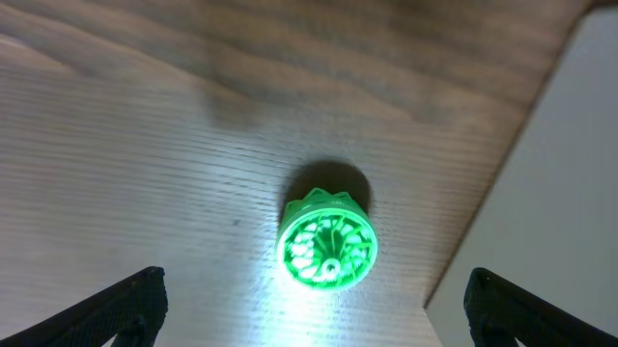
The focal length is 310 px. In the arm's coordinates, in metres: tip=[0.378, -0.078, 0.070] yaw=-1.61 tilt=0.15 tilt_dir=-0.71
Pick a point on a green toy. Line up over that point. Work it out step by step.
Green toy: pixel (326, 244)
Spot straight below the gripper: (297, 201)
Error right in the image ~ 0.013 m
Error up in the image ~ -0.017 m
Image right, in the arm's axes = (cos(yaw), sin(yaw)) = (cos(-1.61), sin(-1.61)) = (-0.039, -0.999)
Image up, in the arm's axes = (-sin(yaw), cos(yaw)) = (0.999, -0.039)
Move = error right * image right + error up * image up = 0.013 * (-0.039, -0.999) + (-0.017) * (0.999, -0.039) = (-0.017, -0.012) m
Goal = tip + move = (0.378, -0.078) + (-0.017, -0.012) = (0.361, -0.090) m
Distance to move = sqrt((-0.017)**2 + (-0.012)**2) = 0.021 m
Lined up before the move (within 0.02 m)? 0.021 >= 0.02, so no
